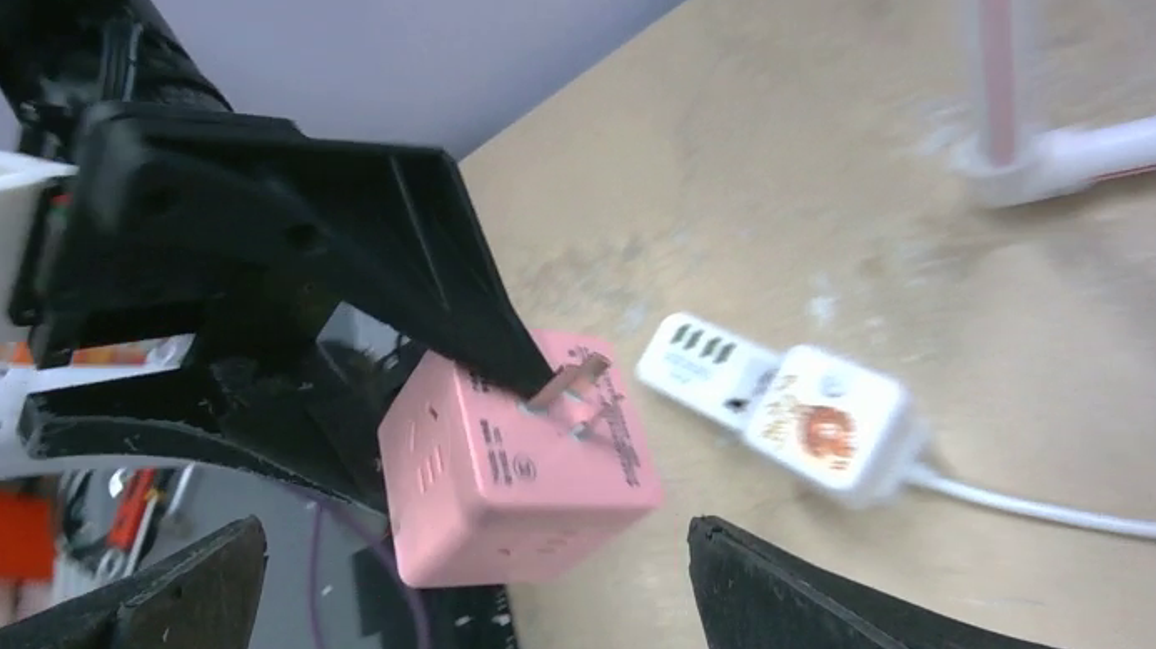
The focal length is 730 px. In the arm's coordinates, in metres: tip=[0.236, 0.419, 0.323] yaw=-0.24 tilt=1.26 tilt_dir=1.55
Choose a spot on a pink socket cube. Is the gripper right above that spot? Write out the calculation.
Pink socket cube: pixel (516, 493)
Spot straight below the gripper: (807, 601)
Gap right in the picture ≈ -0.011 m
Gap up in the picture ≈ 0.011 m
Picture right, in the arm's axes = (cos(yaw), sin(yaw)) = (cos(-0.24), sin(-0.24)) = (0.971, -0.238)
Picture up, in the arm's axes = (-sin(yaw), cos(yaw)) = (0.238, 0.971)
Move = gap right × picture right + gap up × picture up = -0.011 × (0.971, -0.238) + 0.011 × (0.238, 0.971) = (-0.008, 0.013) m
Goal = tip + move = (0.236, 0.419) + (-0.008, 0.013) = (0.228, 0.432) m
Length of the move = √((-0.008)² + 0.013²) = 0.015 m
Lined up (within 0.02 m)? 0.015 < 0.02, so yes
